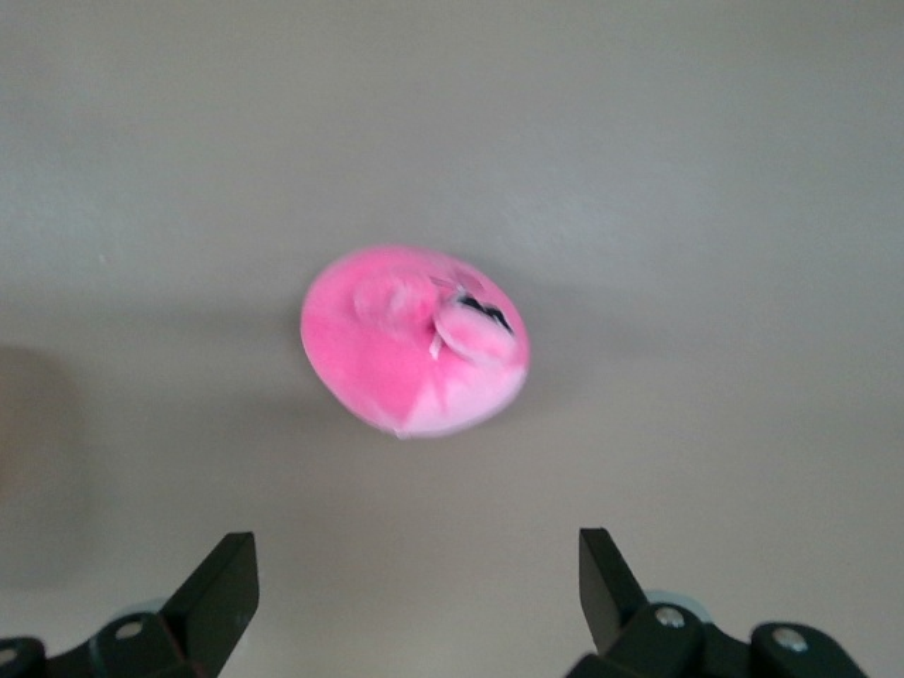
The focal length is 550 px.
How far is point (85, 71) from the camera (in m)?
0.488
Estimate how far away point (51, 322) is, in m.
0.523
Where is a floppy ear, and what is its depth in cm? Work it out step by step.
Location: (482, 338)
Edges: (435, 323), (516, 344)
Size in pixels = √((516 - 435)² + (344 - 323)²) = 84 px
Real size ≈ 5.9 cm
Distance = focal length × real size / size in pixels = 550 × 5.9 / 84 = 38.6 cm
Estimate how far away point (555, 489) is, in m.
0.541
